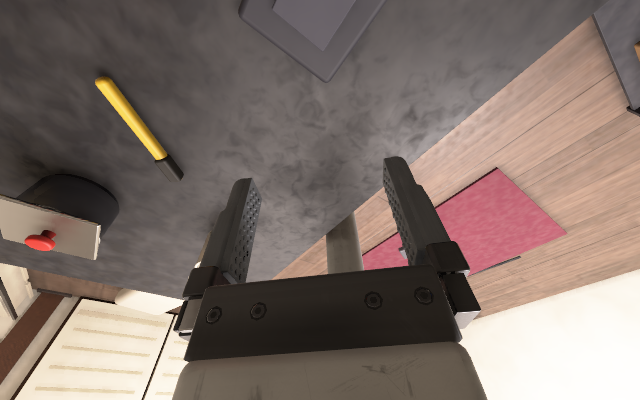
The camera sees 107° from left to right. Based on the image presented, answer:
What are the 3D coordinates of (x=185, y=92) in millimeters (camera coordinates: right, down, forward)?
(-192, -153, 338)

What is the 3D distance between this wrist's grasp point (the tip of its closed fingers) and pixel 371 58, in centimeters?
26.3

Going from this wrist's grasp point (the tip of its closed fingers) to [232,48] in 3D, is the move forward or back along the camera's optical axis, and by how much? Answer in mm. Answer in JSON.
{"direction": "forward", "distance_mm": 171}

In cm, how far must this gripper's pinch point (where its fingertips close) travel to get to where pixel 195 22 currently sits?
29.0

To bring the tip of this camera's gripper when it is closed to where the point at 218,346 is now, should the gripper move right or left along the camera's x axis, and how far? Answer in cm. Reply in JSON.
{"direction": "left", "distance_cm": 2.5}

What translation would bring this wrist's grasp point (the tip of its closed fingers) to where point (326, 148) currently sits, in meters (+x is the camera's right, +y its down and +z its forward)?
(0.012, -0.078, 0.281)

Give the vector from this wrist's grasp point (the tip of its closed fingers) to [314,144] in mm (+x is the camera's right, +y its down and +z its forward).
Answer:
(-9, -83, 274)

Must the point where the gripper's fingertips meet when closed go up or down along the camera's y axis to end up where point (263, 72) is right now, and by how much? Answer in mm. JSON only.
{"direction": "up", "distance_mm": 162}

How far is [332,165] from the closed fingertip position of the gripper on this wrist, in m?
0.312

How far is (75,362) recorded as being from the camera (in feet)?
7.122

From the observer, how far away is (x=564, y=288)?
105.82 inches

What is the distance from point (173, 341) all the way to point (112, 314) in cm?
68.3

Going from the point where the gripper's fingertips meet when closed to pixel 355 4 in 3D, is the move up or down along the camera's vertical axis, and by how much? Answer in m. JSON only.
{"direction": "up", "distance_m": 0.201}

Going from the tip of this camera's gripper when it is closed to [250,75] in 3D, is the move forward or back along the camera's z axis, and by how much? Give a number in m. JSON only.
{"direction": "forward", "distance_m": 0.194}

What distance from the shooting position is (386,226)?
1.791 m

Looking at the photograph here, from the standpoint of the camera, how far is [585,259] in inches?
87.67

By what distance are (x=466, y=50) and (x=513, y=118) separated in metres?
1.195

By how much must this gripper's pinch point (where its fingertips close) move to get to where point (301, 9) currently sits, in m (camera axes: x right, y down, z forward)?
(-0.019, -0.195, 0.127)

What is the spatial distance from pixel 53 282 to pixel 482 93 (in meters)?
3.536

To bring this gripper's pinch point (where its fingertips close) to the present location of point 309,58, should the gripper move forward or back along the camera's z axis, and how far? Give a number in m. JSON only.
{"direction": "forward", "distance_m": 0.164}
